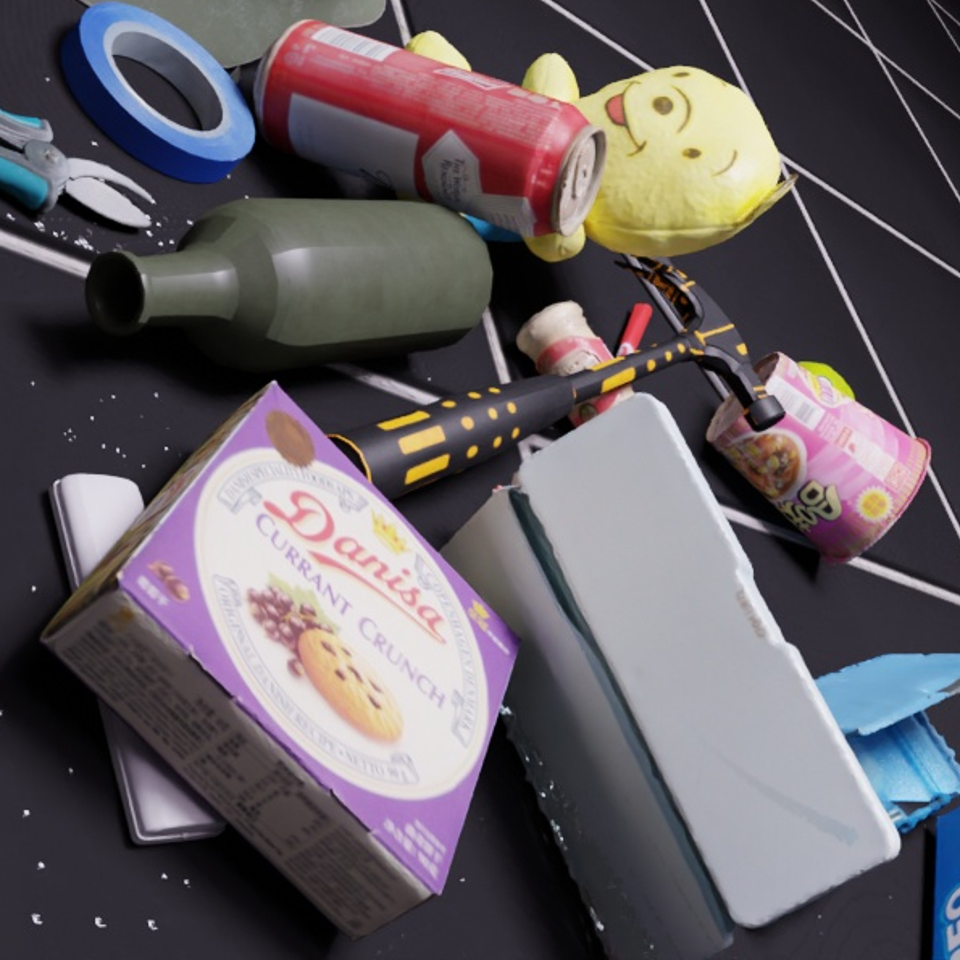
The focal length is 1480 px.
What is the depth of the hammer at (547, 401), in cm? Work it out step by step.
Opposite edges: (329, 436), (750, 360)
Physical size parallel to the image plane ≈ 20.7 cm
Size in pixels = √((750 - 329)² + (436 - 360)²) = 428 px
Depth = focal length × physical size / size in pixels = 1480 × 20.7 / 428 = 71.6 cm
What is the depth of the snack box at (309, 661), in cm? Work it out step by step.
Opposite edges: (101, 559), (443, 890)
Physical size parallel to the image plane ≈ 16.6 cm
Size in pixels = √((443 - 101)² + (890 - 559)²) = 476 px
Depth = focal length × physical size / size in pixels = 1480 × 16.6 / 476 = 51.6 cm
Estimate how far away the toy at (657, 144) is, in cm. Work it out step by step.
Opposite edges: (526, 71), (792, 181)
Physical size parallel to the image plane ≈ 15.9 cm
Size in pixels = √((792 - 526)² + (181 - 71)²) = 288 px
Depth = focal length × physical size / size in pixels = 1480 × 15.9 / 288 = 81.7 cm
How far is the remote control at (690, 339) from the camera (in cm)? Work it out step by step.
Opposite edges: (624, 254), (747, 409)
Physical size parallel to the image plane ≈ 13.2 cm
Size in pixels = √((747 - 624)² + (409 - 254)²) = 198 px
Depth = focal length × physical size / size in pixels = 1480 × 13.2 / 198 = 98.7 cm
